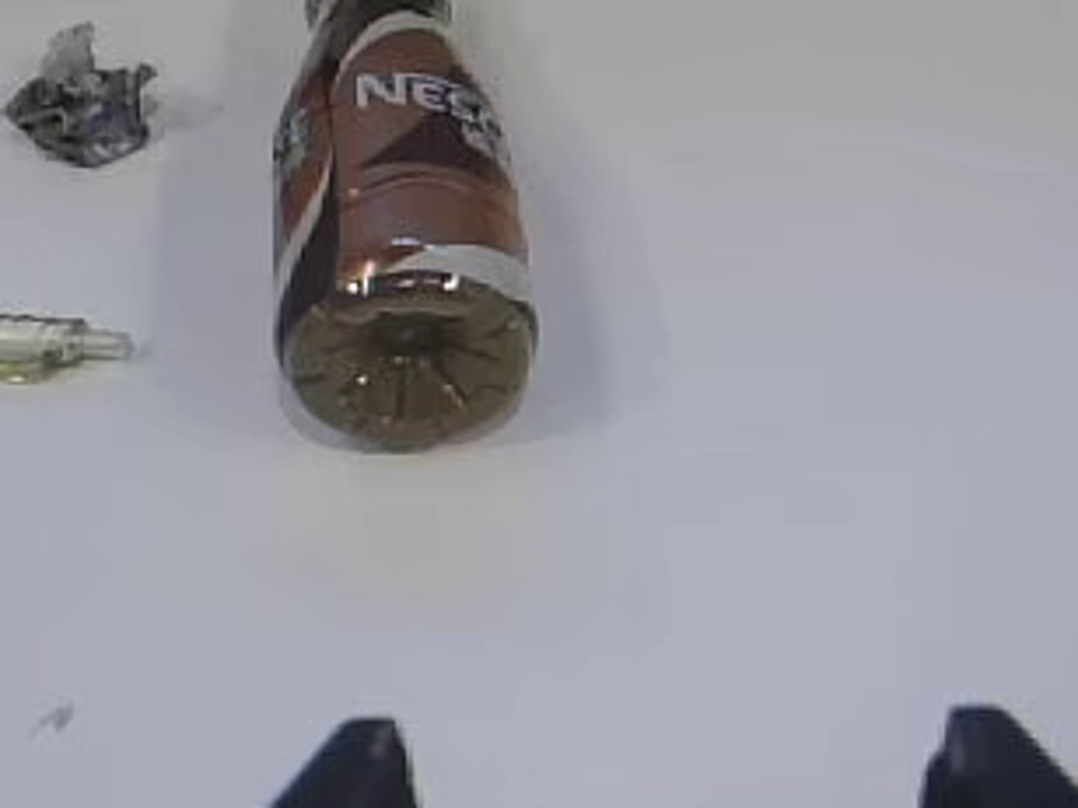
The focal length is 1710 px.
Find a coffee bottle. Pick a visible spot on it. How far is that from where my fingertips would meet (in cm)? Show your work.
Where the fingertips would meet: pixel (662, 761), depth ≈ 12.1 cm
Coffee bottle: pixel (404, 285), depth ≈ 36.4 cm
Forward = object depth − fingertip depth = 36.4 − 12.1 = 24.3 cm
Right of the fingertips ≈ -5.7 cm
Down from the fingertips ≈ -5.0 cm
Straight-line distance = √(forward² + right² + down²) = √(24.3² + (-5.7)² + (-5.0)²) = 25.5 cm
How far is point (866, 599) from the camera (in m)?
0.39
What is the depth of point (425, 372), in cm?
38.7
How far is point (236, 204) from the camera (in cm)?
45.3
